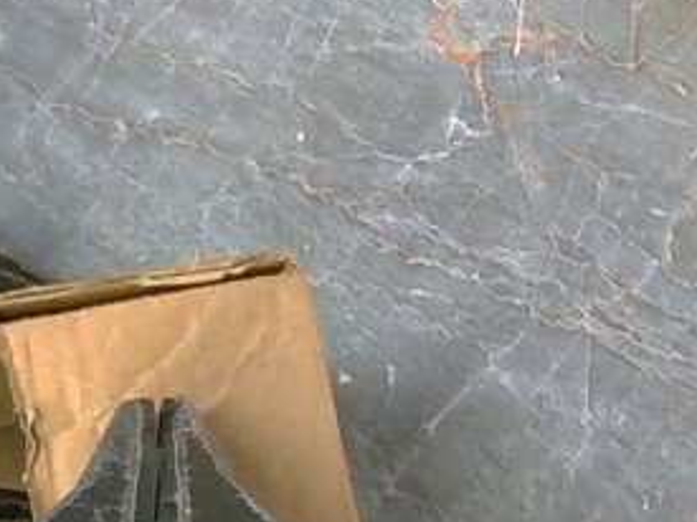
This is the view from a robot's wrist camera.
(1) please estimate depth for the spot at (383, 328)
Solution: ~9.6 in
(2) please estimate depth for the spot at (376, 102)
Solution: ~10.2 in
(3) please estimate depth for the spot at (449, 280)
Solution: ~9.7 in
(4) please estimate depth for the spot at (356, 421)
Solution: ~9.4 in
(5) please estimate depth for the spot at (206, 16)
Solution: ~10.5 in
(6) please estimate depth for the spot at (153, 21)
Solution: ~10.5 in
